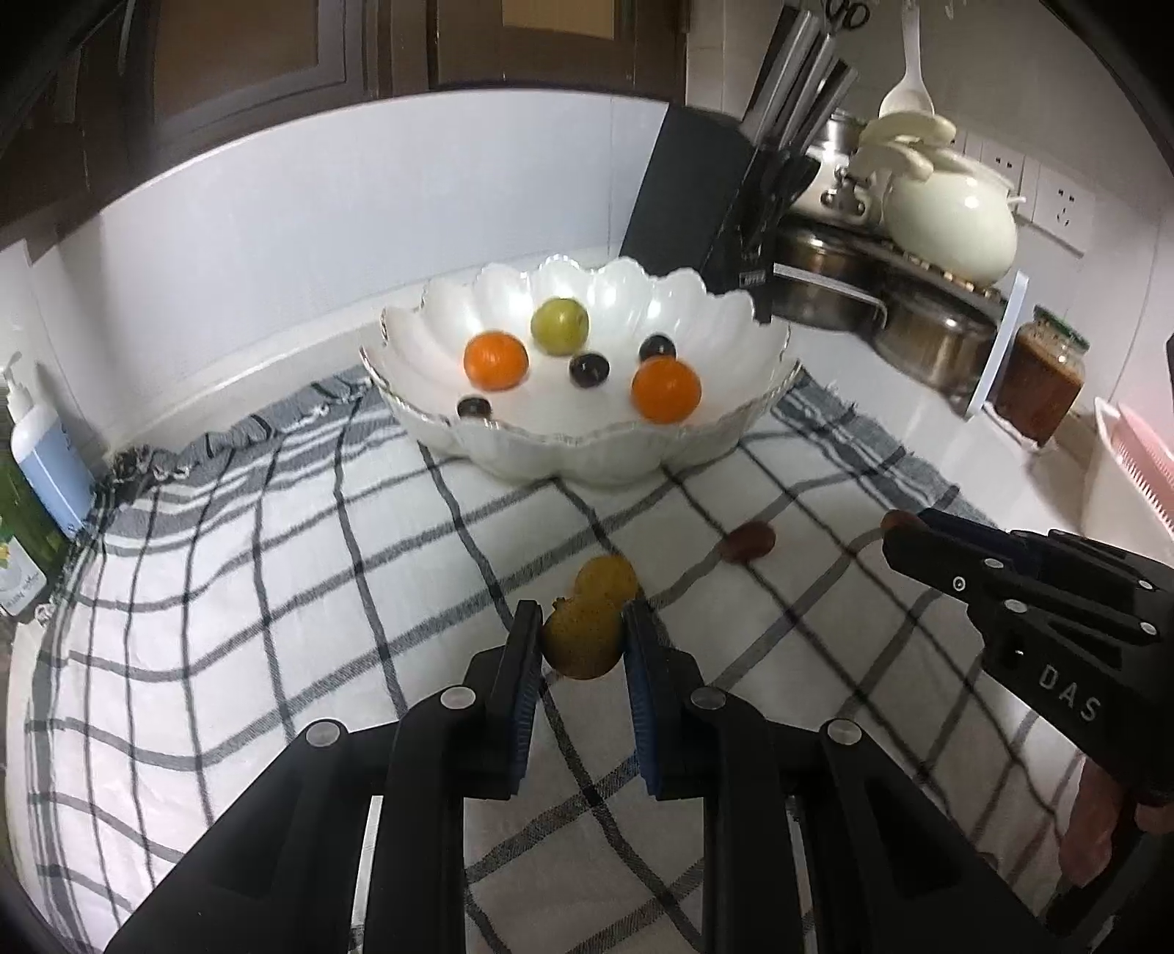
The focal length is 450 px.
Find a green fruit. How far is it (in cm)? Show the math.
Location: (560, 326)
Edges: (530, 327), (588, 327)
Span in pixels = 588 - 530 = 58 px
True span: about 4.6 cm
Depth = focal length * true span / span in pixels = 450 * 4.6 / 58 = 35.7 cm
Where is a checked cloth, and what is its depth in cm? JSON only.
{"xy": [275, 577], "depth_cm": 21.0}
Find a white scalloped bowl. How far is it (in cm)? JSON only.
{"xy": [540, 448], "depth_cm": 19.7}
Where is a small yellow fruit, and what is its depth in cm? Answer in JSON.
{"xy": [580, 634], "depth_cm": 10.9}
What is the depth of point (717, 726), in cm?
6.6
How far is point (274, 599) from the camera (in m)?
0.200
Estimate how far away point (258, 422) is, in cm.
30.8
